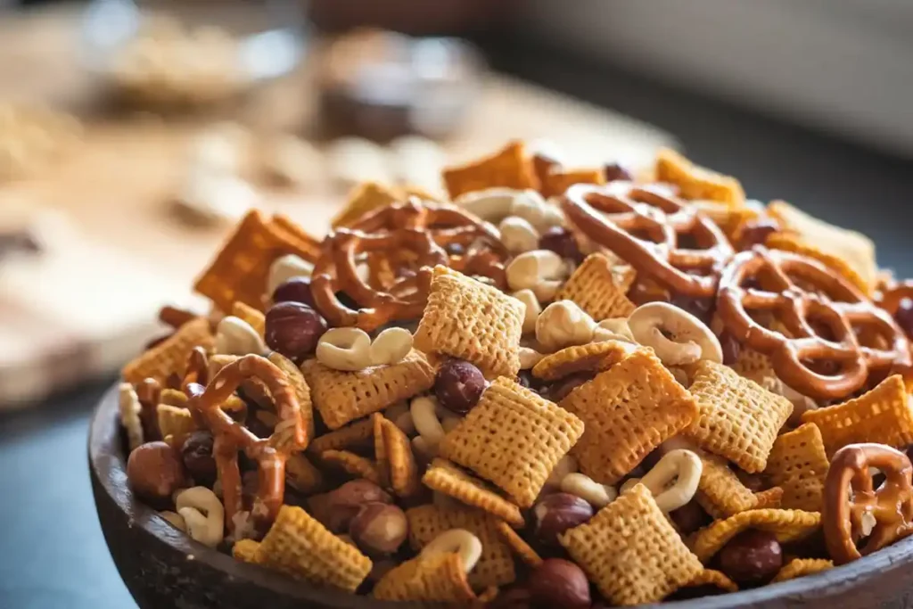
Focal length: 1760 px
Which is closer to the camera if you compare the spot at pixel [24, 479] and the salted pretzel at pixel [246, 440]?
the salted pretzel at pixel [246, 440]
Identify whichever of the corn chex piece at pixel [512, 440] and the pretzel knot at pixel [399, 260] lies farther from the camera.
the pretzel knot
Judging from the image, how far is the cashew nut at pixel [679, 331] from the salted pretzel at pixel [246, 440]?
81 mm
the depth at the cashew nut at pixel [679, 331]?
319 mm
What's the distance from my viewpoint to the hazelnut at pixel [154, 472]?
307 mm
